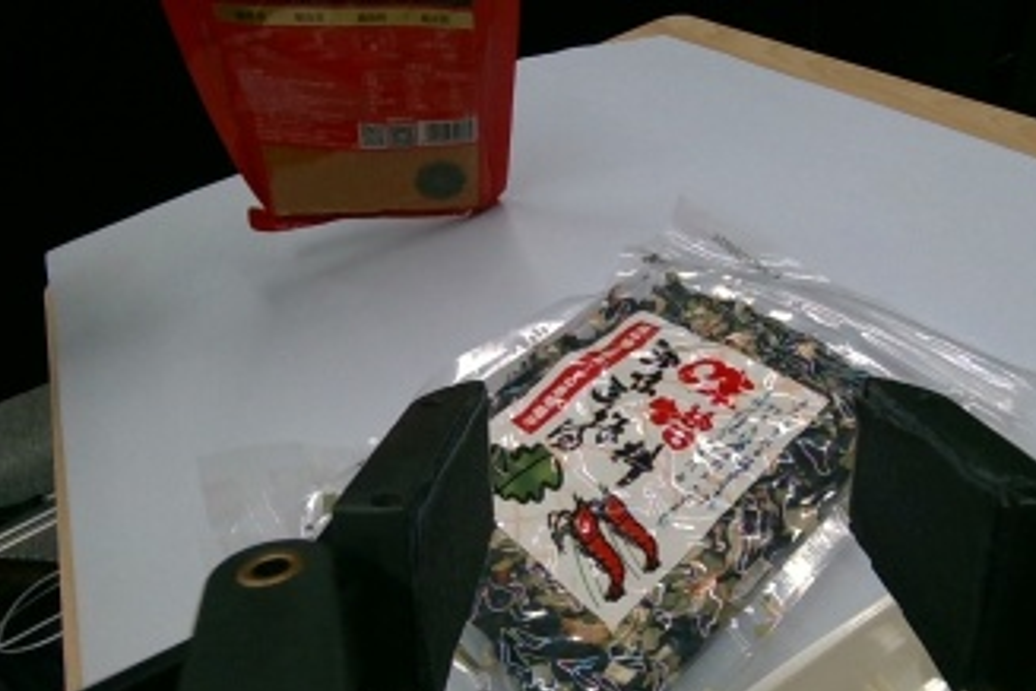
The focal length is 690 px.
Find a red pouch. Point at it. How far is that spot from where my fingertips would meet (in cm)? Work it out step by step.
Where the fingertips would meet: at (667, 433), depth ≈ 11.2 cm
Red pouch: at (356, 87), depth ≈ 34.8 cm
Ahead = object depth - fingertip depth = 34.8 - 11.2 = 23.6 cm
Right of the fingertips ≈ -13.9 cm
Down from the fingertips ≈ -15.9 cm
Straight-line distance = √(ahead² + right² + down²) = √(23.6² + (-13.9)² + (-15.9)²) = 31.7 cm
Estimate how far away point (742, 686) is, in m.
0.20
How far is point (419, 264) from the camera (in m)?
0.40
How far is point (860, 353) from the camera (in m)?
0.28
